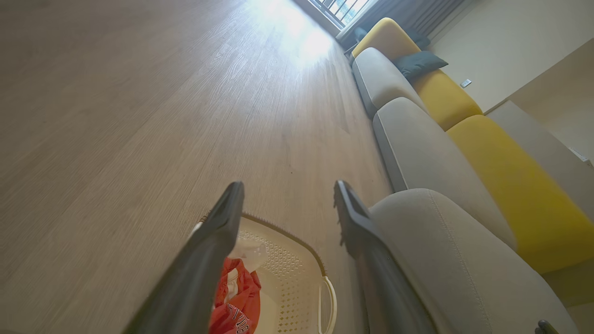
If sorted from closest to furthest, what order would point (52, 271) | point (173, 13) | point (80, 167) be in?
point (52, 271)
point (80, 167)
point (173, 13)

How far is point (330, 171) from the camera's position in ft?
3.441

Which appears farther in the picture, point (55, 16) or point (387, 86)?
point (387, 86)

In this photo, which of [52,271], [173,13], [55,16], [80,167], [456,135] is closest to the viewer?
[52,271]

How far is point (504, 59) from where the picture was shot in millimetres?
2065

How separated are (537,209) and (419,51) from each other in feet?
6.907

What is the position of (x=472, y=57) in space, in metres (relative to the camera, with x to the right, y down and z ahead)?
(1.944, -1.117, 2.390)

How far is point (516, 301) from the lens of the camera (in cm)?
48.0

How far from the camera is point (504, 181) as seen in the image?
1.347 metres

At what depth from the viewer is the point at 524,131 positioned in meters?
1.645

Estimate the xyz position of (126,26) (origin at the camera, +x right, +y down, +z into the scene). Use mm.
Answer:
(-599, -476, 783)

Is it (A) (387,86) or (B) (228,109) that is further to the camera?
(A) (387,86)

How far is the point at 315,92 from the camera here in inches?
60.33

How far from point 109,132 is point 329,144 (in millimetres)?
923

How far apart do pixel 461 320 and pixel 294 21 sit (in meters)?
2.685

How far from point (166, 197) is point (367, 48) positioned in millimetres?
2731

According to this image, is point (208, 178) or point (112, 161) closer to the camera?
point (112, 161)

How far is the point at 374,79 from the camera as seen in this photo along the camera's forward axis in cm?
208.0

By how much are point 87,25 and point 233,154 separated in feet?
2.007

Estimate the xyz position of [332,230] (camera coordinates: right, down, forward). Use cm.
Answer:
(13.7, 25.8, 82.2)

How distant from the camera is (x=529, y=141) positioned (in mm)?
1589

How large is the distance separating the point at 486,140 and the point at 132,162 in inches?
79.90

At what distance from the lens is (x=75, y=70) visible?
57.4 centimetres
